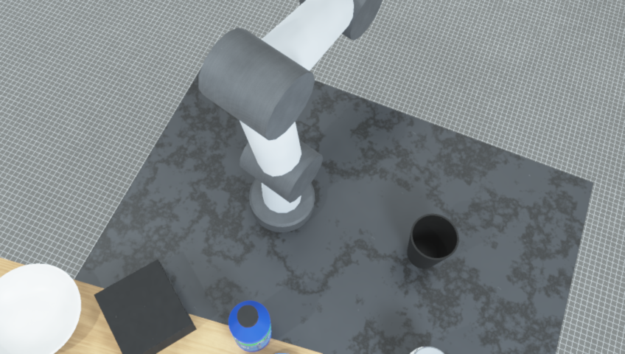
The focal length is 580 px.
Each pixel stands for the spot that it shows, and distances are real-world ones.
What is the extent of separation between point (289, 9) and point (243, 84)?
1760 mm

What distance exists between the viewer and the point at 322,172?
42.28 inches

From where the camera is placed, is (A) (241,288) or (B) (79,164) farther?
(B) (79,164)

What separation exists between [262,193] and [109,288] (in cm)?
29.0

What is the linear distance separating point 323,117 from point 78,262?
3.601ft

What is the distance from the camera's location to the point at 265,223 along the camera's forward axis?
3.267ft

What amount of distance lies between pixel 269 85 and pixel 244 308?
0.36 meters

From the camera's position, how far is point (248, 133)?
0.72m

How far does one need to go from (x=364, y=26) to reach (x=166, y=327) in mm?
552

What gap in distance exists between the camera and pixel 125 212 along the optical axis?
1.03 meters

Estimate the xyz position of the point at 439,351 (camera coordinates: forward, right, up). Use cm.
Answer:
(85.1, 18.5, -25.4)

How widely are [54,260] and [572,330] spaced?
5.309 ft

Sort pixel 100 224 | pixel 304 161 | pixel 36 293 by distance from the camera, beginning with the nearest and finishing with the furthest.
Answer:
pixel 304 161
pixel 36 293
pixel 100 224

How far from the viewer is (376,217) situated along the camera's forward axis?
3.418ft

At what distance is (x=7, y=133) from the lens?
2003 mm

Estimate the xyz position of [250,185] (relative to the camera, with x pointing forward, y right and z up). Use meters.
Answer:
(1.058, -0.111, -0.015)

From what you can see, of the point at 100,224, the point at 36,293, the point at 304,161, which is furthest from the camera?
the point at 100,224

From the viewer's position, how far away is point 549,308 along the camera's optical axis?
3.232 ft

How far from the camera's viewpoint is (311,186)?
1.02 m

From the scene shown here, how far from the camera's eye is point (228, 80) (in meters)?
0.61

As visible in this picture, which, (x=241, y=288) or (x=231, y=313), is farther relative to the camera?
(x=241, y=288)

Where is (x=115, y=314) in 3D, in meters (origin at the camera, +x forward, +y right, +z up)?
(0.902, -0.305, -0.212)
